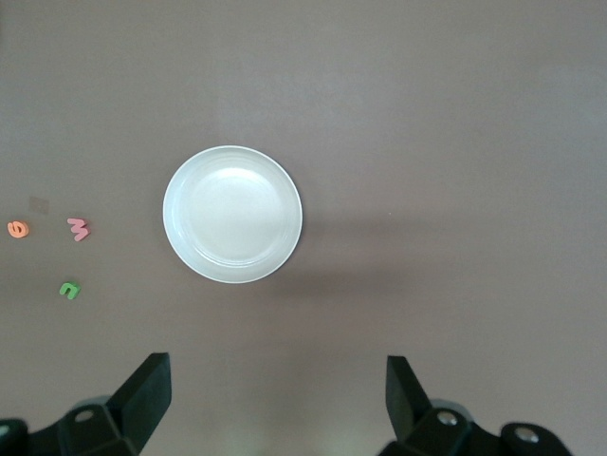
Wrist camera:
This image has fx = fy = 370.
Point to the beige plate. (232, 214)
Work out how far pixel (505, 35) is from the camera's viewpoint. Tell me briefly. About 48.8 cm.
